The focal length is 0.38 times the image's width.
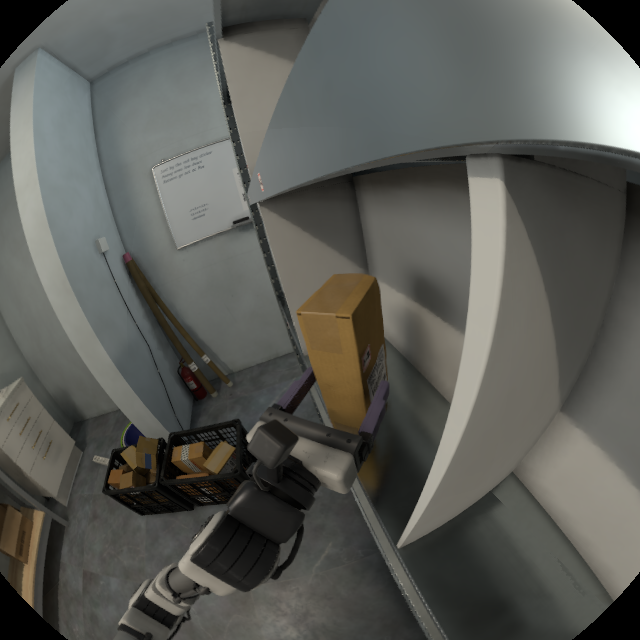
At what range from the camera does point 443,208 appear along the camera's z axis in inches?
9.39

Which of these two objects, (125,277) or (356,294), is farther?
(125,277)

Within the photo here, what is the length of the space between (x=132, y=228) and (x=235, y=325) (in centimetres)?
105.5

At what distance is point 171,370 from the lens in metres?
1.55

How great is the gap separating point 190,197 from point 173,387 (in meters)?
1.29

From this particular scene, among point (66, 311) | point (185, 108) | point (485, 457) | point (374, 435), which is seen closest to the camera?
point (485, 457)

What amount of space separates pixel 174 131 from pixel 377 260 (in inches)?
63.70

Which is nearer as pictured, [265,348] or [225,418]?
[225,418]

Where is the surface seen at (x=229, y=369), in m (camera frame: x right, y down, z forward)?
(-0.754, 0.412, 1.924)

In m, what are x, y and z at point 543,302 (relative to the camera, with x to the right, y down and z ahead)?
(0.043, -0.003, 0.033)

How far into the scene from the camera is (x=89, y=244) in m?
0.87

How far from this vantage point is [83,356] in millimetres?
834

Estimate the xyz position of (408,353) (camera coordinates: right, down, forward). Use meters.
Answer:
(0.174, 0.066, 0.458)

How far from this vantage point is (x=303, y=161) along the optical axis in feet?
0.23

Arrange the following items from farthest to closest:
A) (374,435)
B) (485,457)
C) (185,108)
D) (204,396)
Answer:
(204,396)
(185,108)
(374,435)
(485,457)

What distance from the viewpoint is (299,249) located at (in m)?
0.45

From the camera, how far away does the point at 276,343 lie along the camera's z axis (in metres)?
1.95

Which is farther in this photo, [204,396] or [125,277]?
[204,396]

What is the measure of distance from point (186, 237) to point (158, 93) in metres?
1.10

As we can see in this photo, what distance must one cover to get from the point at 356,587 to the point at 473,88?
1212 millimetres

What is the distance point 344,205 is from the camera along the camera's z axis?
43.3 cm

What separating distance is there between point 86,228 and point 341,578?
2074mm

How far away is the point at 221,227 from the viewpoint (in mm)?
1434
